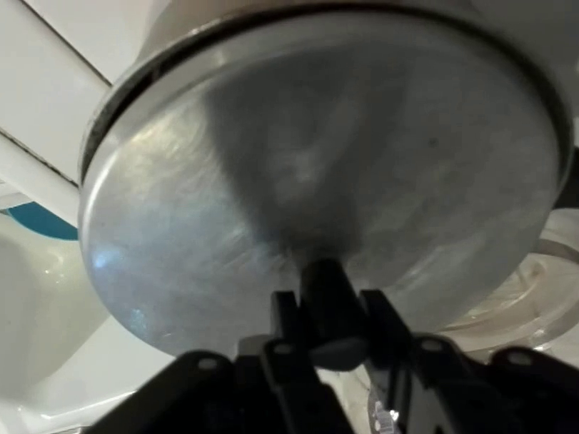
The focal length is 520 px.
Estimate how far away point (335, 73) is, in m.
0.128
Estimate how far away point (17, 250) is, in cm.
65.7
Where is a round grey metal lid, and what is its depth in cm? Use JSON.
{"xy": [345, 138], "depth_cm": 14.1}
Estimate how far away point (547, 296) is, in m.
0.324
